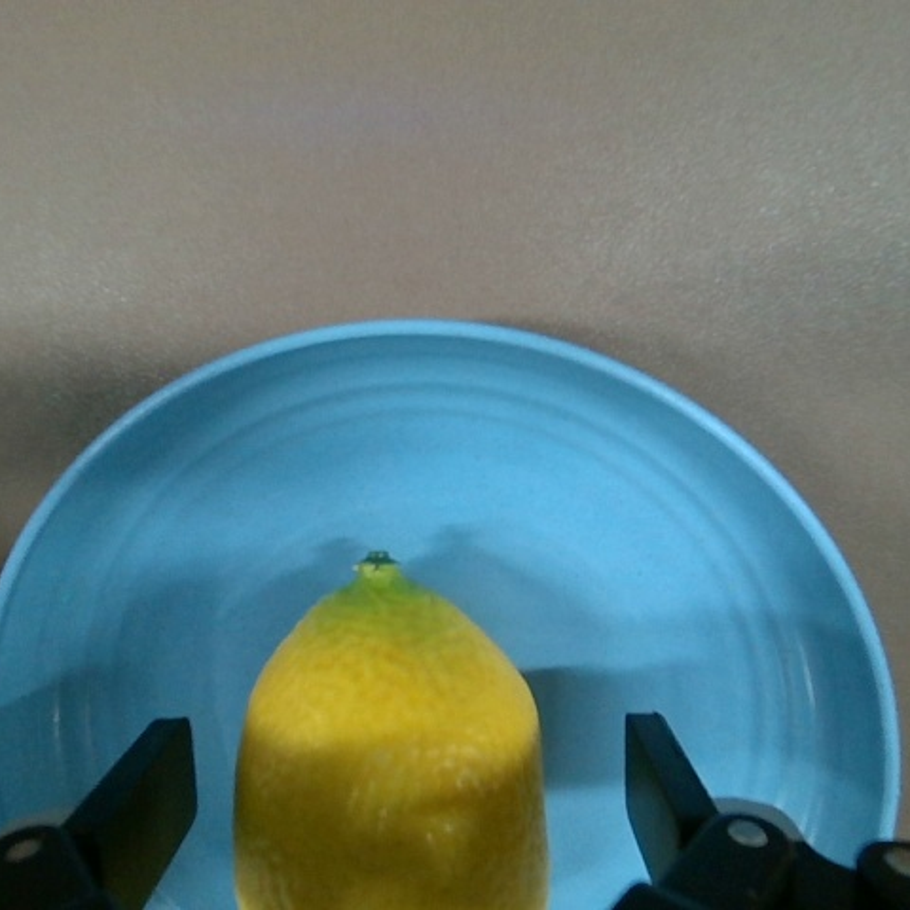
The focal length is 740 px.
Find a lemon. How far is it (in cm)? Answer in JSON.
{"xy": [389, 768], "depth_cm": 11.6}
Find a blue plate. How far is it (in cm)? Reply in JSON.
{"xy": [603, 526], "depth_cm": 15.4}
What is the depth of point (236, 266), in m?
0.161
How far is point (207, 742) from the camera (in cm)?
16.9
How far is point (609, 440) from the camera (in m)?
0.147
